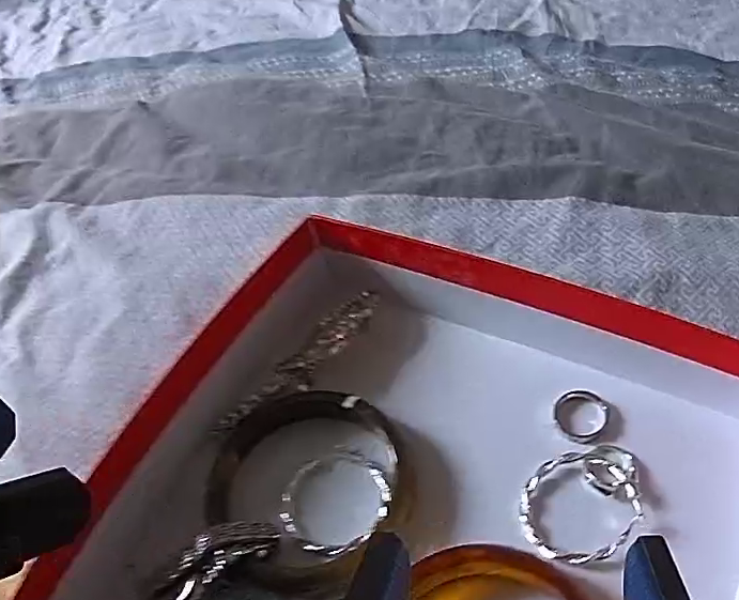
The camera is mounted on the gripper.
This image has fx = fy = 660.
* **camera-to-point at (x=713, y=432) distance:** 211 mm
* **the point at (x=728, y=359) distance from viewpoint:** 201 mm
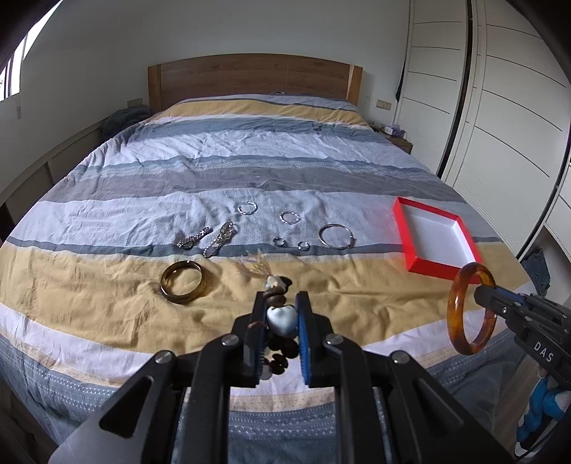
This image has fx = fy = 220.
* **camera-to-point at (x=149, y=252) distance:** 338 mm
* **the point at (x=308, y=195) distance from viewpoint:** 507 mm
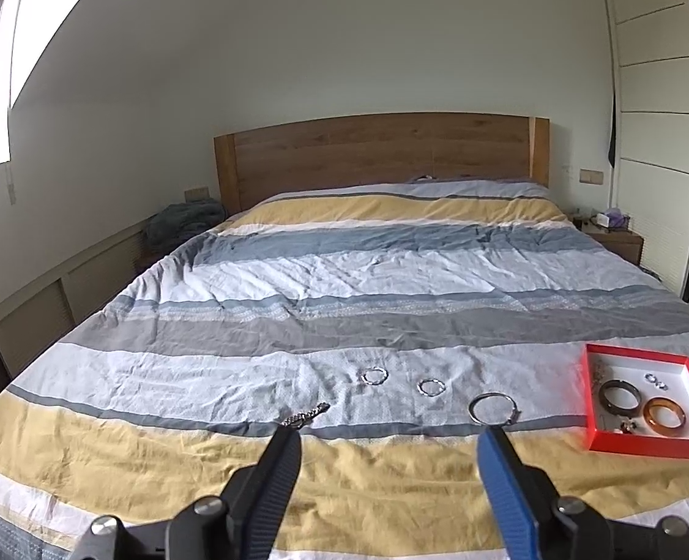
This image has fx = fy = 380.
* **camera-to-point at (x=99, y=237) distance:** 1633 mm
* **the point at (x=466, y=257) distance from viewpoint:** 1079 mm
